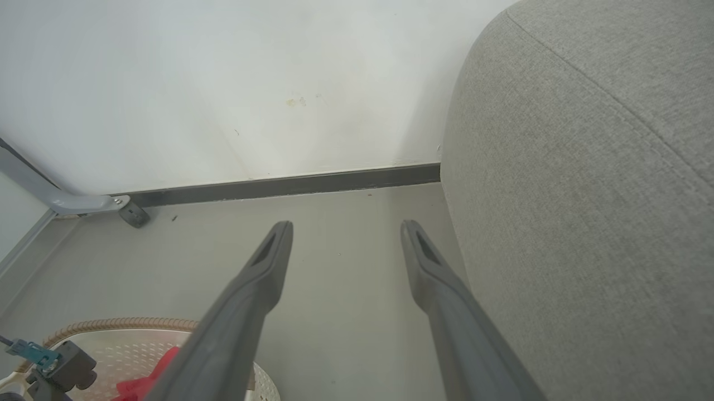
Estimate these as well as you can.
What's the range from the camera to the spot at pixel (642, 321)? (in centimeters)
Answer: 10.0
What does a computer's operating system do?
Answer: It manages the computer's hardware and lets other programs run on it.
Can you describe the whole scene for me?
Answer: Two grey gripper fingers point over a plain grey floor towards a white wall with a dark strip along its base. A large grey fabric-covered object fills the right side. At the lower left there is a cream basket with something red inside, and a metal leg stands near the wall.
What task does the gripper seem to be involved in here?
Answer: Possibly picking up or putting away items
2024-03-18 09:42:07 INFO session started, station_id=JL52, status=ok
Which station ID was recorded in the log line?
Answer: JL52
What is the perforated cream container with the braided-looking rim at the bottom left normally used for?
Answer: It is normally used for holding or carrying loose items such as laundry.
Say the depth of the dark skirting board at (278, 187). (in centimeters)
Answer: 59.8
